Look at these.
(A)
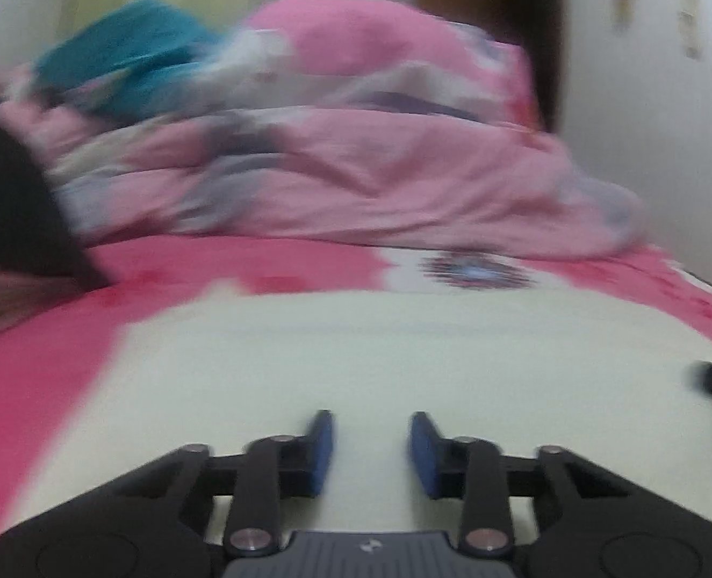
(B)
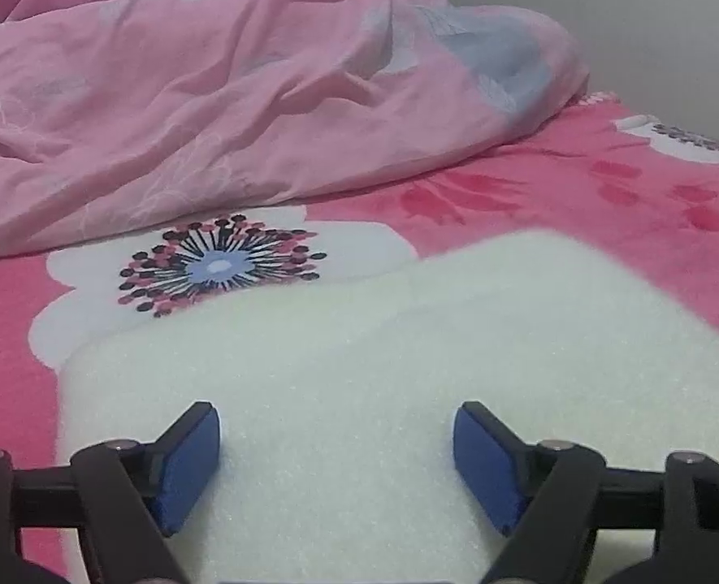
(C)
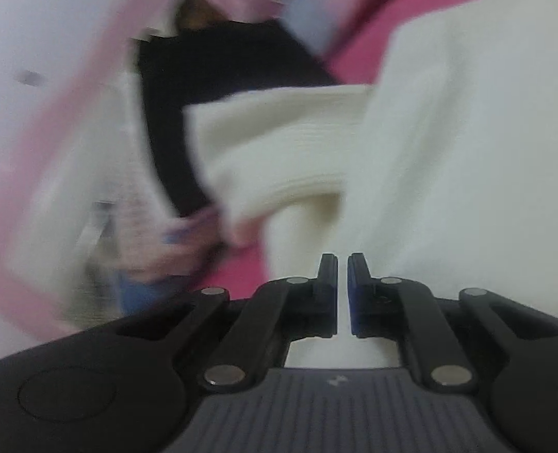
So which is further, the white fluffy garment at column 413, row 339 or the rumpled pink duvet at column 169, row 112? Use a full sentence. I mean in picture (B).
Checking the white fluffy garment at column 413, row 339 against the rumpled pink duvet at column 169, row 112, the farther from the camera turns out to be the rumpled pink duvet.
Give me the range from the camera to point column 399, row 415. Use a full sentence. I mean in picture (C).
Point column 399, row 415 lies at roughly 52 mm from the camera.
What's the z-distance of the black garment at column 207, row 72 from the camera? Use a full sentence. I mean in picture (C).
The estimated depth of the black garment at column 207, row 72 from the camera is 436 mm.
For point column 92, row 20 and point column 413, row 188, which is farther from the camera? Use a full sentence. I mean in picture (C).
Between point column 92, row 20 and point column 413, row 188, the more distant from the lens is point column 92, row 20.
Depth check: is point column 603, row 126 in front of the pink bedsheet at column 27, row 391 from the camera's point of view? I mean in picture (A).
No
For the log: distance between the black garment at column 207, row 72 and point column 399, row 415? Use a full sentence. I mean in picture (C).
The Euclidean distance from the black garment at column 207, row 72 to point column 399, row 415 measures 453 mm.
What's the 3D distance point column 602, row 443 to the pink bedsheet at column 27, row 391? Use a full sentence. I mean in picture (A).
Between point column 602, row 443 and the pink bedsheet at column 27, row 391, the distance is 328 mm.
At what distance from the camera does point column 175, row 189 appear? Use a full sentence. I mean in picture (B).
In camera coordinates, point column 175, row 189 has a depth of 402 mm.
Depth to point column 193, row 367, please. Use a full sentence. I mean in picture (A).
The camera depth at point column 193, row 367 is 187 mm.
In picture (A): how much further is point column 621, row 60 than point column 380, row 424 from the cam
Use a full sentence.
Relative to point column 380, row 424, point column 621, row 60 is further back by 1209 mm.
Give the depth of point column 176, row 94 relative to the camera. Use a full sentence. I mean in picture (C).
By my estimate, point column 176, row 94 is 426 mm from the camera.
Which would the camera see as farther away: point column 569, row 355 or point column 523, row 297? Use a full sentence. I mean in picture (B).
When point column 569, row 355 and point column 523, row 297 are compared by camera distance, the farther is point column 523, row 297.
